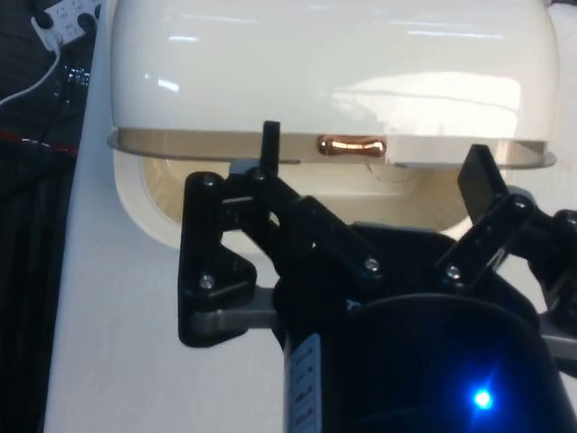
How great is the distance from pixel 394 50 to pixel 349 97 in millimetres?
39

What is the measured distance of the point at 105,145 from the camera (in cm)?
59.3

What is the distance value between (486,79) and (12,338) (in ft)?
4.543

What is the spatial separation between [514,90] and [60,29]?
1.217 metres

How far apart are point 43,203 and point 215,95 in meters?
1.114

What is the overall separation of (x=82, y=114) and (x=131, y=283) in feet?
2.836

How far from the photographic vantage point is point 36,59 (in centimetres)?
132.3

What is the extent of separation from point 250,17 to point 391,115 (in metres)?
0.102

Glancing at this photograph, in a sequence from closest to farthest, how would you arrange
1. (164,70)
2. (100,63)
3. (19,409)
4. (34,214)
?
(164,70)
(100,63)
(34,214)
(19,409)

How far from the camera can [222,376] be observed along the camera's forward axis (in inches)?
26.86

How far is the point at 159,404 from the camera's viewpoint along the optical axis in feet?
2.253

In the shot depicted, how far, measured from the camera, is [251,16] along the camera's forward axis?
32.4cm

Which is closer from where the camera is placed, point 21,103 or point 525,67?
point 525,67

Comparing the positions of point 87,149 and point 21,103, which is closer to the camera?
point 87,149

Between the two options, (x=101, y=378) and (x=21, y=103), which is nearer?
(x=101, y=378)

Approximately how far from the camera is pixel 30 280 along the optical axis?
4.434 ft

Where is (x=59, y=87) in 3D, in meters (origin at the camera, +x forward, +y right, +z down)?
(1.342, -0.560, -0.337)

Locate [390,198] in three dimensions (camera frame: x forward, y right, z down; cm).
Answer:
(61.9, 11.4, -3.2)

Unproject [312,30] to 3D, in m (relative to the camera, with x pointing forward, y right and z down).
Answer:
(0.327, 0.013, -0.116)

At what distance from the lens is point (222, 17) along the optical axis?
0.324 m

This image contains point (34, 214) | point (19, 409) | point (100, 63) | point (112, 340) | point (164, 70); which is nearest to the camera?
point (164, 70)

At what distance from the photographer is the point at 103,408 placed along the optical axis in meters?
0.683

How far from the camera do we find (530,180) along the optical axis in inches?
25.04
